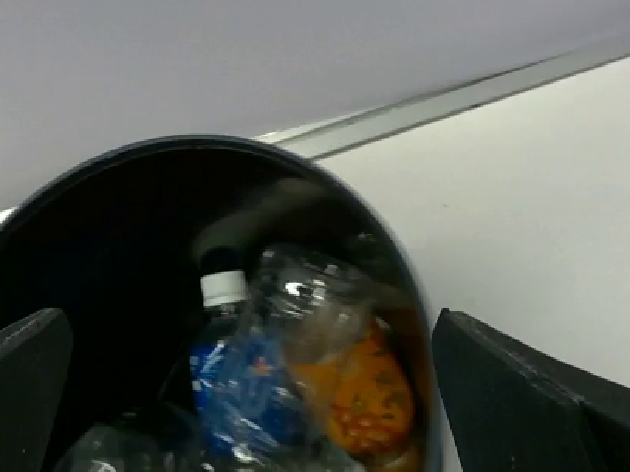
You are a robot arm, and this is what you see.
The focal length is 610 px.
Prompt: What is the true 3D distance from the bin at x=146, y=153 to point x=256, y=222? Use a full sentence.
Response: Going straight from the bin at x=146, y=153 to point x=256, y=222 covers 0.086 m.

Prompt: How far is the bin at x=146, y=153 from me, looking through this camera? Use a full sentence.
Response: In camera coordinates, the bin at x=146, y=153 has a depth of 0.283 m.

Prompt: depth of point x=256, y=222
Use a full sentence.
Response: Point x=256, y=222 sits 0.348 m from the camera.

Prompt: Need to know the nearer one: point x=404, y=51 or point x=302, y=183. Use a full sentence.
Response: Between point x=302, y=183 and point x=404, y=51, the nearer to the camera turns out to be point x=302, y=183.

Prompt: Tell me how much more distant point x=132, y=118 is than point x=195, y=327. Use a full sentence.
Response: The extra depth of point x=132, y=118 over point x=195, y=327 is 0.086 m.

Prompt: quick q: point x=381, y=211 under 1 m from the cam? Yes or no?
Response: yes

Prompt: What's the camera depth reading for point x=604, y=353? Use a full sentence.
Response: The estimated depth of point x=604, y=353 from the camera is 0.464 m.

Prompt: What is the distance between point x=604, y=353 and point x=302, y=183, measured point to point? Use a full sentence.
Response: The real-world distance between point x=604, y=353 and point x=302, y=183 is approximately 0.306 m.

